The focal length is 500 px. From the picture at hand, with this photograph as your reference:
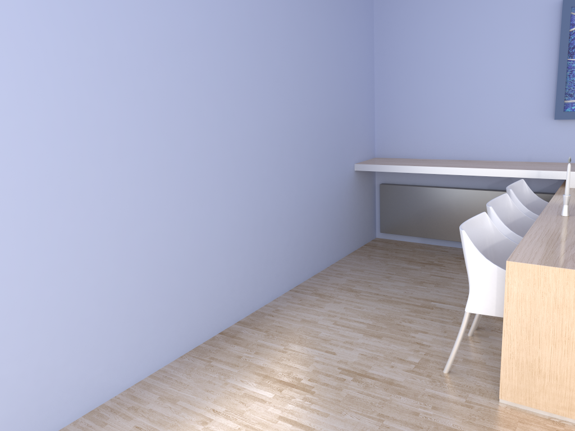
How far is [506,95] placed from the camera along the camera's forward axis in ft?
13.8

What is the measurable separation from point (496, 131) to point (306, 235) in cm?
191

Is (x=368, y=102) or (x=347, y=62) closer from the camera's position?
(x=347, y=62)

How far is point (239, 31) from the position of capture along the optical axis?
3167 mm

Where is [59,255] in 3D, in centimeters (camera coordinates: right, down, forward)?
(-105, 18, 229)

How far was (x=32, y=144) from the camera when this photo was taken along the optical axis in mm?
2138

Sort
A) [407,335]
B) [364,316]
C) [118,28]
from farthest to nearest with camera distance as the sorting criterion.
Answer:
1. [364,316]
2. [407,335]
3. [118,28]

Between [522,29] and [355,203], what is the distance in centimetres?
201

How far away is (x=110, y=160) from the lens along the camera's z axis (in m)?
2.47

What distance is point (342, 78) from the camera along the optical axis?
14.2 ft

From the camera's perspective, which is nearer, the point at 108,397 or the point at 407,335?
the point at 108,397

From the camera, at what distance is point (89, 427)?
2.38 m

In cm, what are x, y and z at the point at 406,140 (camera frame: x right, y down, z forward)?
(115, -72, 480)

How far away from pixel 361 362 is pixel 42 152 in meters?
1.97

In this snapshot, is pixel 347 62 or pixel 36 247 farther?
pixel 347 62

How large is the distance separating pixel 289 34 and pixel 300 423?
2627mm

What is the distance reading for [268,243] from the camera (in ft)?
11.9

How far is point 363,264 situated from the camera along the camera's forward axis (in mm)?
4436

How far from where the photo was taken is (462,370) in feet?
8.80

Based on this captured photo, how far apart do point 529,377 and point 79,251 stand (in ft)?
7.15

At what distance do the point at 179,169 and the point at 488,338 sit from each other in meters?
2.10

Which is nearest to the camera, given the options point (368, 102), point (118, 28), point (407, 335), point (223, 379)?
point (118, 28)

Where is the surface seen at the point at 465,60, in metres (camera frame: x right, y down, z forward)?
(1.55, -1.35, 4.34)
